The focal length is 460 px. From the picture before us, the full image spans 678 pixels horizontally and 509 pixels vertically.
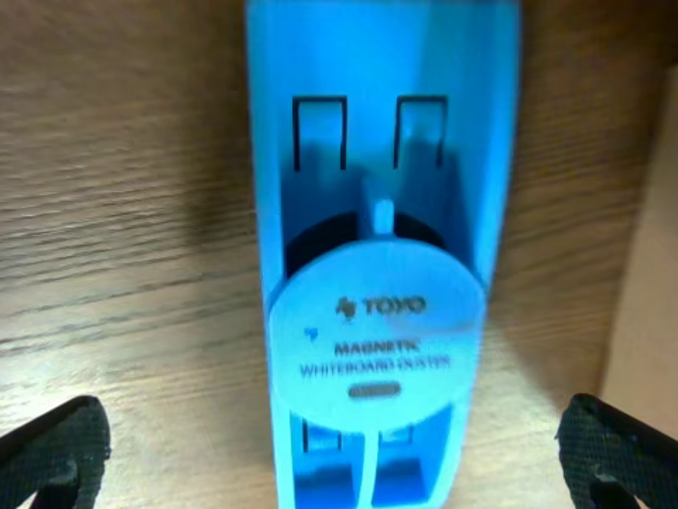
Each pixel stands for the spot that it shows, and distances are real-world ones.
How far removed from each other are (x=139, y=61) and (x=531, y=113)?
3.64 inches

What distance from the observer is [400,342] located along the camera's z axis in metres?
0.105

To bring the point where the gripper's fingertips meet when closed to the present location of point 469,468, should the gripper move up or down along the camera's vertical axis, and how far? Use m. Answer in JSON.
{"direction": "down", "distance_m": 0.046}

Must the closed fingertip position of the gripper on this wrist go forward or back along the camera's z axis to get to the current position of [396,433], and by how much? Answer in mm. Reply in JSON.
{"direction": "forward", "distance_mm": 48}

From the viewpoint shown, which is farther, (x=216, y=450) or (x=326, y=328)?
(x=216, y=450)

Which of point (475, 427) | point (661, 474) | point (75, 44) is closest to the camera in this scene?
point (661, 474)

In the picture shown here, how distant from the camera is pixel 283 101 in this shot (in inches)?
3.76

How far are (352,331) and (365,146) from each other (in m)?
0.042

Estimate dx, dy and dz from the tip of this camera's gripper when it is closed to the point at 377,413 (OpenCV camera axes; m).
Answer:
(0.011, 0.006, 0.019)

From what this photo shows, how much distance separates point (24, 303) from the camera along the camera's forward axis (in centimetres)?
11.7

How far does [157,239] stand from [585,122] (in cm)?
11.3

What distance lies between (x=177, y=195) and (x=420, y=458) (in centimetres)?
10.6

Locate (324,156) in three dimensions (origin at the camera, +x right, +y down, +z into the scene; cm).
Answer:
(-0.3, -2.2, 10.4)

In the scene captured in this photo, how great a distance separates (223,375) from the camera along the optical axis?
0.136 metres

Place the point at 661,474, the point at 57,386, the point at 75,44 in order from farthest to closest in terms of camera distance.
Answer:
the point at 57,386, the point at 75,44, the point at 661,474

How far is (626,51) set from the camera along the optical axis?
110mm

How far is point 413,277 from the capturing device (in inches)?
3.87

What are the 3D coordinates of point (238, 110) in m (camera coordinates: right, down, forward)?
(-0.023, -0.033, 0.105)

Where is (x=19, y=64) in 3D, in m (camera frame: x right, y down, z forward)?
(-0.067, -0.040, 0.095)

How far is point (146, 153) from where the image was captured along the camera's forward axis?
10.6 cm

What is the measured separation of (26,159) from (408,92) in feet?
0.285

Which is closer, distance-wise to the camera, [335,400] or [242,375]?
[335,400]

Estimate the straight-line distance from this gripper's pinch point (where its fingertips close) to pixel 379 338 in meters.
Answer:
0.020

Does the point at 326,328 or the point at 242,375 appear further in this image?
the point at 242,375

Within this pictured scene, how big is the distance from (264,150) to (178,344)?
68 mm

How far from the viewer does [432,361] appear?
0.109 m

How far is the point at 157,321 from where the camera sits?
125mm
